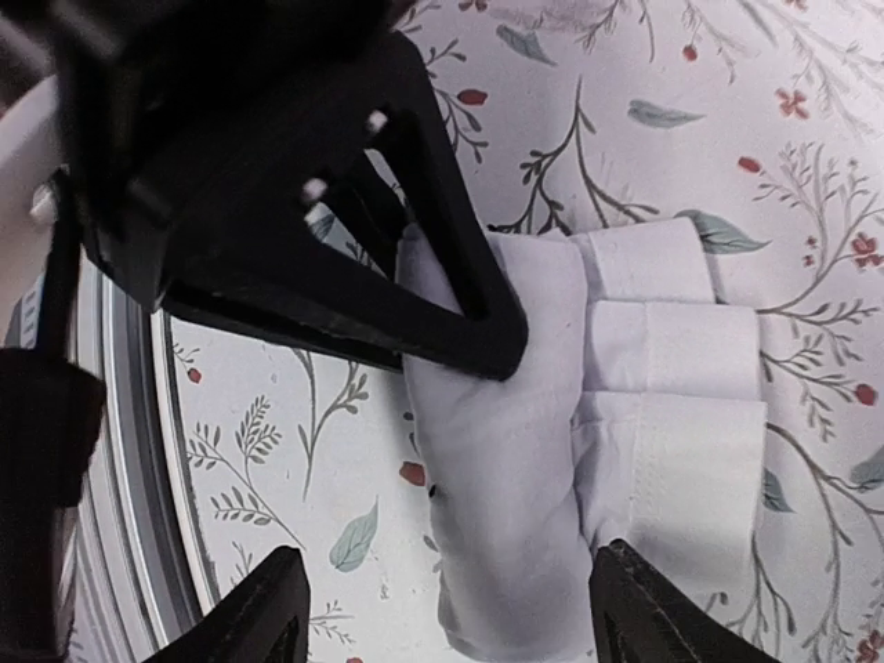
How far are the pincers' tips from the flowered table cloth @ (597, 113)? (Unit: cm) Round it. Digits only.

14

